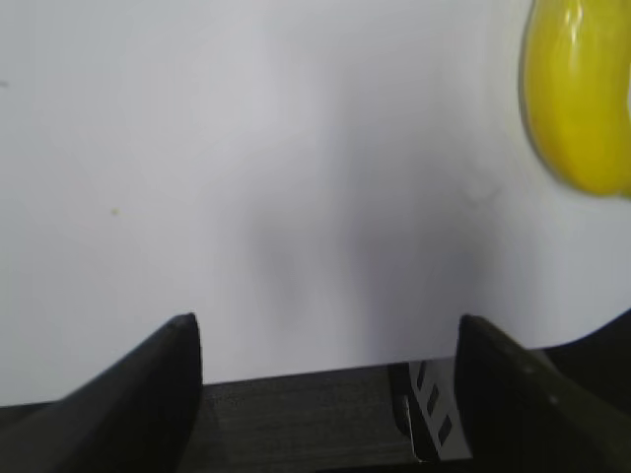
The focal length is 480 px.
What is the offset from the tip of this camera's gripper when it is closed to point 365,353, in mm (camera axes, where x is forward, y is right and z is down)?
(169, 27, 44)

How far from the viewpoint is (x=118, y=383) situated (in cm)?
8.5

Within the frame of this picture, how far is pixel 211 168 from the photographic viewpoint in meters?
0.251

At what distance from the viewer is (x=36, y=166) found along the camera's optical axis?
0.818 ft

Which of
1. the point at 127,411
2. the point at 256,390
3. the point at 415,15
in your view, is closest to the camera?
the point at 127,411

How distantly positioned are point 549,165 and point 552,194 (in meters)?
0.023

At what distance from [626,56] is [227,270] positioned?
0.712 feet

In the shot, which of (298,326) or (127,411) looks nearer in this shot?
(127,411)

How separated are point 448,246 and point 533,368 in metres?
0.178

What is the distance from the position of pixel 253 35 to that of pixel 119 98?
72 millimetres

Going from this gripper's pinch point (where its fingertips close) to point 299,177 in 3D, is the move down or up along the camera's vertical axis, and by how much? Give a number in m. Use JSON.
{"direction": "up", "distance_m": 0.058}

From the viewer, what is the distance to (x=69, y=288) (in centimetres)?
27.3

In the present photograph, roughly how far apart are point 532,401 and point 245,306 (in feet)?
0.692

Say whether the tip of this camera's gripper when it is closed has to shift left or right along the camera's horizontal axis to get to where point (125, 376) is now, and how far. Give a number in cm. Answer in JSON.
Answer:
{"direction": "left", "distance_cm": 3.7}

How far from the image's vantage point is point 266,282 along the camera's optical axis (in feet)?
0.893

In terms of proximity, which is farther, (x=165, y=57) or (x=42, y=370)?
(x=42, y=370)

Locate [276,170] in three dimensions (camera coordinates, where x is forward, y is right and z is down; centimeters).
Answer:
(25.1, -2.0, -2.6)

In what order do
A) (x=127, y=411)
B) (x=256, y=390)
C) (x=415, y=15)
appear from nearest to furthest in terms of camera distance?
(x=127, y=411) → (x=415, y=15) → (x=256, y=390)

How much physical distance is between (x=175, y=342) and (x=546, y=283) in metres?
0.235

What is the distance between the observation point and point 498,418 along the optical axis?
95 millimetres

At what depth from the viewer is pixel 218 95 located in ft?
0.780

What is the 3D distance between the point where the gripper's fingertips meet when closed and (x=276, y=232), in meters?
0.147

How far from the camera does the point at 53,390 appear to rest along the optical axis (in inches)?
11.64

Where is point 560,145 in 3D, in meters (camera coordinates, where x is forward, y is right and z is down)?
(0.229, 0.115, -0.035)

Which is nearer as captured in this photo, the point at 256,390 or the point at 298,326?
the point at 298,326

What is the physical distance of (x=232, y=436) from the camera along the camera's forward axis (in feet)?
3.821

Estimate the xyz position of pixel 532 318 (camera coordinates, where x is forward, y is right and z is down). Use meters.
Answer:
(0.282, 0.125, 0.057)
